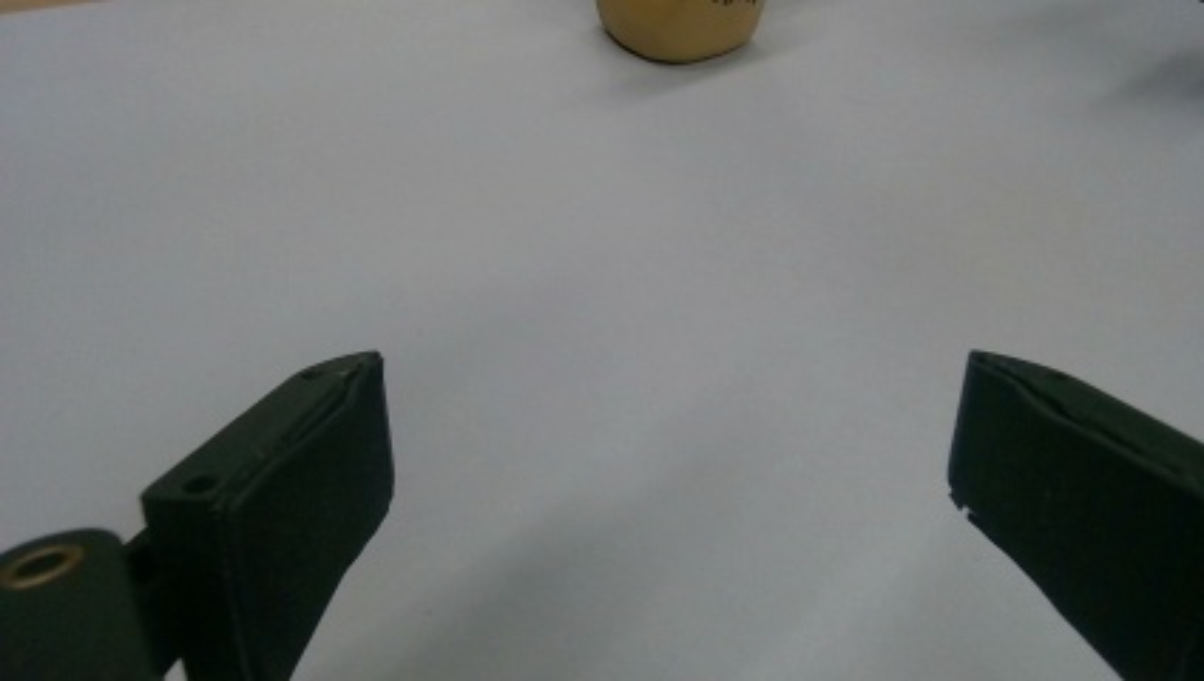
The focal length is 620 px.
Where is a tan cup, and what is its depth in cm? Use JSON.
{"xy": [674, 32], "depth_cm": 28.1}
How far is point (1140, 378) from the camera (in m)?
0.187
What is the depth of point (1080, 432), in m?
0.067
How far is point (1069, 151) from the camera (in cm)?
27.7
